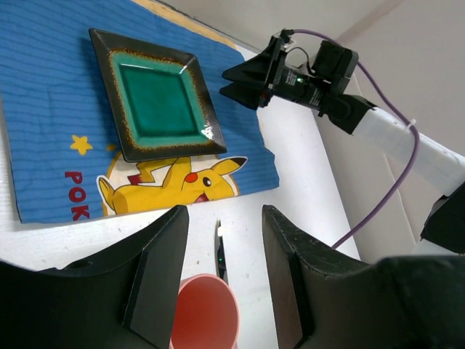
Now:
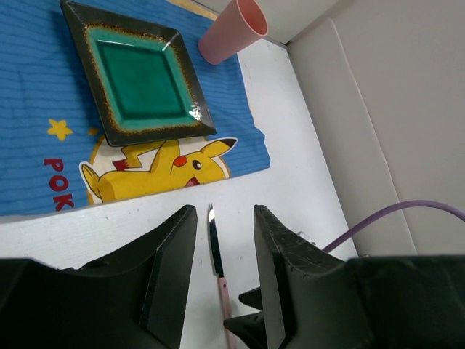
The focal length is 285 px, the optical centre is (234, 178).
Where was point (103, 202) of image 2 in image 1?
[117, 214]
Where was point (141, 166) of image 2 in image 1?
[154, 181]
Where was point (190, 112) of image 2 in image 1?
[203, 131]
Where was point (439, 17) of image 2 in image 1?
[449, 45]
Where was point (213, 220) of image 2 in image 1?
[221, 237]
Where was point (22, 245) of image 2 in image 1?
[41, 251]
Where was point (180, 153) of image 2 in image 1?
[191, 169]
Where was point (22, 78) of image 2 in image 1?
[51, 97]
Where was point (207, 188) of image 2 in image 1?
[216, 205]
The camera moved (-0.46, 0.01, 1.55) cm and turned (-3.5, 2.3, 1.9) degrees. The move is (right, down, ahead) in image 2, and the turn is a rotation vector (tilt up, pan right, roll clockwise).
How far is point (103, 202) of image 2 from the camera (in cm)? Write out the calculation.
Same point in image 1: (117, 214)
Lens distortion: small
With the camera's turn undone = (117, 214) rotated by (3.5, -2.3, -1.9) degrees = (105, 201)
Disparity in x = 105 − 103 = 2 px, too small to triangulate
Depth ≈ 35.6 cm
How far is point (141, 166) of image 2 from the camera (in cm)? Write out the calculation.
Same point in image 1: (154, 181)
Lens distortion: small
With the camera's turn undone = (154, 181) rotated by (3.5, -2.3, -1.9) degrees = (141, 166)
Disparity in x = 141 − 141 = 0 px, too small to triangulate
Depth ≈ 40.5 cm
